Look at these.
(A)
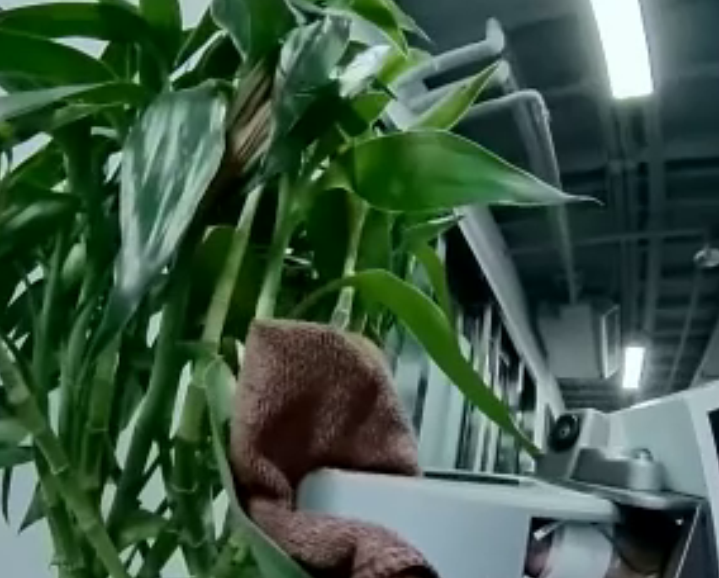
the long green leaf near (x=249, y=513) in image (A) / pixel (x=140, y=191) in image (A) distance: 14.2 cm
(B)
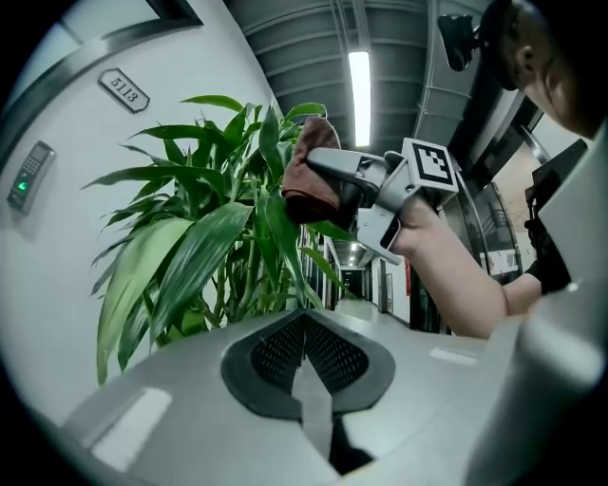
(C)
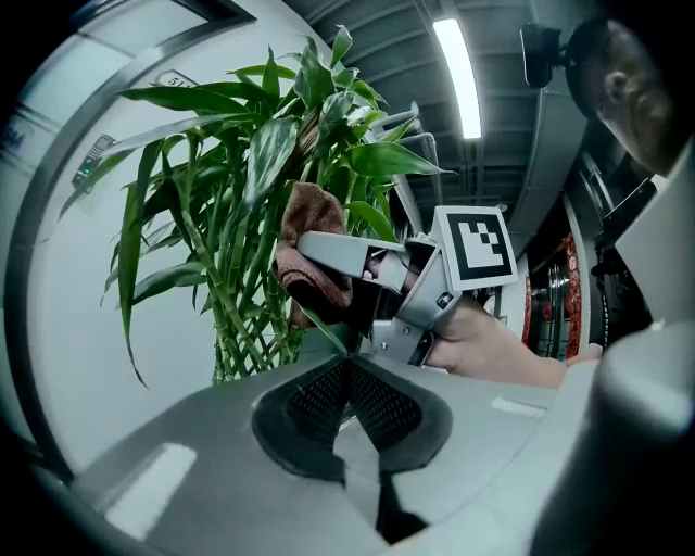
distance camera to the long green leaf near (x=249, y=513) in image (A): 10.4 cm
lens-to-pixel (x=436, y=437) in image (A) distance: 171.5 cm
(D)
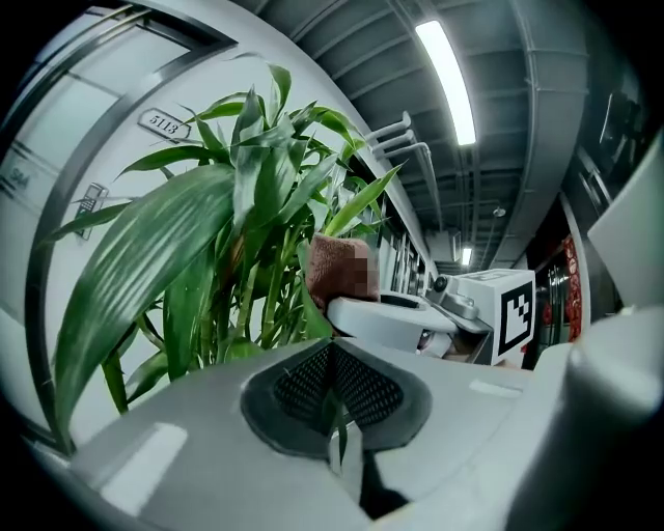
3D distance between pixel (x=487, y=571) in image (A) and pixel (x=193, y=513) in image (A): 19.7 cm
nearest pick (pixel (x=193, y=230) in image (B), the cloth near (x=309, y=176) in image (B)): pixel (x=193, y=230) in image (B)
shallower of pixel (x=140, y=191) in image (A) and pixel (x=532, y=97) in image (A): pixel (x=140, y=191) in image (A)
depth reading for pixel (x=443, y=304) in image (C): 9.9 cm
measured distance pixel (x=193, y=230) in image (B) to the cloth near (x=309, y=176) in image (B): 14.9 cm
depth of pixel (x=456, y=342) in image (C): 11.4 cm
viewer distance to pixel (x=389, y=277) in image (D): 191.0 cm
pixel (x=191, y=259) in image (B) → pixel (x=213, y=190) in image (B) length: 20.0 cm
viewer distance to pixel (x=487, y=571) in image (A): 8.6 cm
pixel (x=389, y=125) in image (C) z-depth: 145.5 cm
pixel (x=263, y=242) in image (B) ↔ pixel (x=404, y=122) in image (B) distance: 250.5 cm
